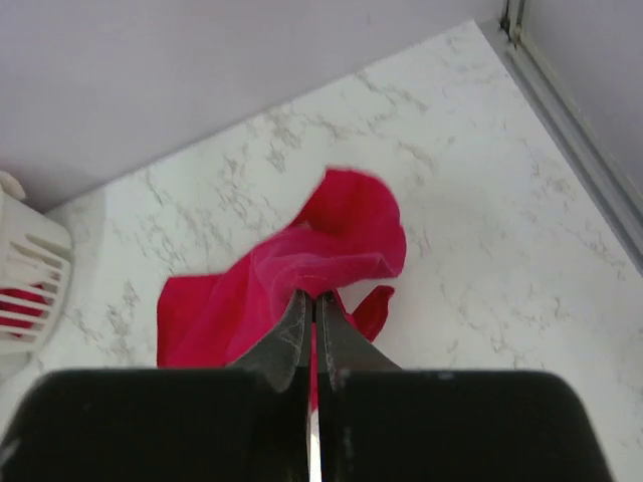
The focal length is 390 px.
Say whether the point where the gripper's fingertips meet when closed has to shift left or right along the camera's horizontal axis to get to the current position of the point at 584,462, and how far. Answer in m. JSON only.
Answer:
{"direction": "right", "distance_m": 0.022}

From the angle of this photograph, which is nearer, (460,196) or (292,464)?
(292,464)

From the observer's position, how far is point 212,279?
0.583m

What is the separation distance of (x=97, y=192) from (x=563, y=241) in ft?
2.557

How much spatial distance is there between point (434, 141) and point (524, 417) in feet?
1.886

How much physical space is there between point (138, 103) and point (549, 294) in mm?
640

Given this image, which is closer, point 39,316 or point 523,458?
point 523,458

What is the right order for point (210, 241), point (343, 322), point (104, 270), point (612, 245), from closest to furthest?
point (343, 322) → point (612, 245) → point (210, 241) → point (104, 270)

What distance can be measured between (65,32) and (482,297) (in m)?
0.619

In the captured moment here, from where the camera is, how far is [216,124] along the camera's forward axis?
692 mm

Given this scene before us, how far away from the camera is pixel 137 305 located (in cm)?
62.6

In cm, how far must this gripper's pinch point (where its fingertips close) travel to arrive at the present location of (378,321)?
35.5

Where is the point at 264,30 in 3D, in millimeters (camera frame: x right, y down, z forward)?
(-79, -303, 558)

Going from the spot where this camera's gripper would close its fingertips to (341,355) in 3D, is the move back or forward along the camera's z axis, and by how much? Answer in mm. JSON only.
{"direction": "back", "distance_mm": 65}

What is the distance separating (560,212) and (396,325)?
24.3cm

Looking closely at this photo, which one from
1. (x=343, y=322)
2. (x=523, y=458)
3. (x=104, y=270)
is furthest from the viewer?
(x=104, y=270)

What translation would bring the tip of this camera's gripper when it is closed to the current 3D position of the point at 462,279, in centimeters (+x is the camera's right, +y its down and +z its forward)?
(17.8, 2.6, 33.4)

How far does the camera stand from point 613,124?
0.485 meters

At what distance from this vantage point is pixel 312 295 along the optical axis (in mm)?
136

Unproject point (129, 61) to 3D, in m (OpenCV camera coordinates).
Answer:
(-0.270, -0.255, 0.551)

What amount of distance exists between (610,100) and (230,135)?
55.9 centimetres

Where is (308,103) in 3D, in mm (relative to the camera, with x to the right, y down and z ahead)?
(-18, -233, 663)

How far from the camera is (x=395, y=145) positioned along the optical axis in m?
0.582

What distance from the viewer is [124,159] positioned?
0.714 metres

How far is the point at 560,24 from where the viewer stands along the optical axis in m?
0.519

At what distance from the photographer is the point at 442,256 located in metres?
0.500
